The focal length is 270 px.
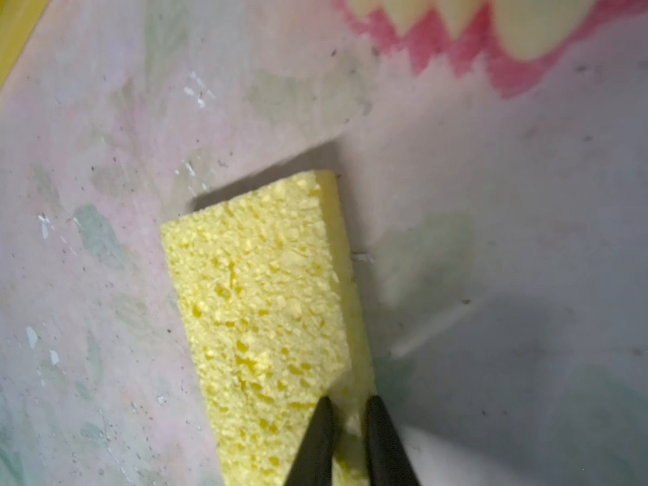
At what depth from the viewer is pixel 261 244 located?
3.71 inches

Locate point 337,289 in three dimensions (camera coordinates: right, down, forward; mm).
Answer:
(5, 14, 84)

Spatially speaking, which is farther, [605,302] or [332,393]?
[332,393]

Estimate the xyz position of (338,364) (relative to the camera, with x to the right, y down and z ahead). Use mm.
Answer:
(5, 36, 85)

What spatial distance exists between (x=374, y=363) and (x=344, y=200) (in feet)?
0.177

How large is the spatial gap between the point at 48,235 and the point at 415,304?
245 mm

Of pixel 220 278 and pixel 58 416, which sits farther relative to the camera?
pixel 58 416

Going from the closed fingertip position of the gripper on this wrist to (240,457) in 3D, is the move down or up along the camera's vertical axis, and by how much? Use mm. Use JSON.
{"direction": "down", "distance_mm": 25}

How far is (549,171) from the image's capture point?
2.55 inches

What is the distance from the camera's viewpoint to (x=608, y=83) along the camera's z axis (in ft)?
0.190

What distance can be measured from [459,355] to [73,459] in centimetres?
33.0

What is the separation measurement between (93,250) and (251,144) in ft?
0.444

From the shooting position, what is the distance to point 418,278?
0.083 metres

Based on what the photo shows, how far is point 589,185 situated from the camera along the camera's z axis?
0.061m

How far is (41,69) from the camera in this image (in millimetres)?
174

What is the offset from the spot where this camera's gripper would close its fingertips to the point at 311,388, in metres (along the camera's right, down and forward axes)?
(-0.011, -0.009, -0.002)

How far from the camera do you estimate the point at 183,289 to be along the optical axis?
4.55 inches

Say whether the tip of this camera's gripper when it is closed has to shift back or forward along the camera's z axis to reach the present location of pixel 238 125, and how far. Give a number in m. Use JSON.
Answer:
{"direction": "forward", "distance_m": 0.019}

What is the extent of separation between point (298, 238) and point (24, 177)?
0.229m

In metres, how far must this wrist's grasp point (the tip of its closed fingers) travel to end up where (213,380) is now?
0.055

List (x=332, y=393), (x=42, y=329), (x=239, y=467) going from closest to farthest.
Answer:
1. (x=332, y=393)
2. (x=239, y=467)
3. (x=42, y=329)

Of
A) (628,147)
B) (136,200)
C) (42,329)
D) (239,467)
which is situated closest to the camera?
(628,147)

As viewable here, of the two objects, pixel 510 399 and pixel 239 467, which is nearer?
pixel 510 399

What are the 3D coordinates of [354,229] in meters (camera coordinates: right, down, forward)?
(0.011, -0.004, 0.092)

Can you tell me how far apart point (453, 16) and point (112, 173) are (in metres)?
0.169

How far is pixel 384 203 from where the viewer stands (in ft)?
0.283

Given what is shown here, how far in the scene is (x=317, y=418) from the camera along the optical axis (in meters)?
0.078
